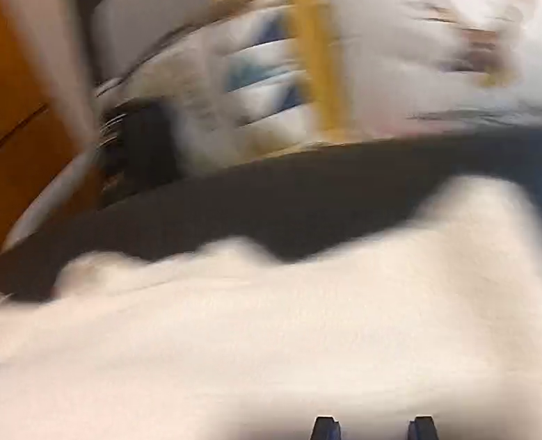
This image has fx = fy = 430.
### Straight-line distance, the sweater located at (x=244, y=358) to the surface at (x=213, y=17)?
Roughly 810 millimeters.

### Straight-line distance, the surface at (x=373, y=154) to the surface at (x=191, y=44)?
Roughly 655 millimeters.

### Straight-line distance, the surface at (x=433, y=321) to the surface at (x=323, y=0)?
Roughly 723 millimeters.

### Straight-line distance, the surface at (x=250, y=90) to the surface at (x=277, y=51)?
Roughly 85 millimeters.

### Say which is more distant from the camera: the sweater located at (x=244, y=358) or the surface at (x=213, y=17).
The surface at (x=213, y=17).

### Tell me the distance from the viewpoint to the surface at (x=191, y=44).
Roughly 810 millimeters.

### please estimate depth for the surface at (x=323, y=0)
Roughly 717 millimeters.

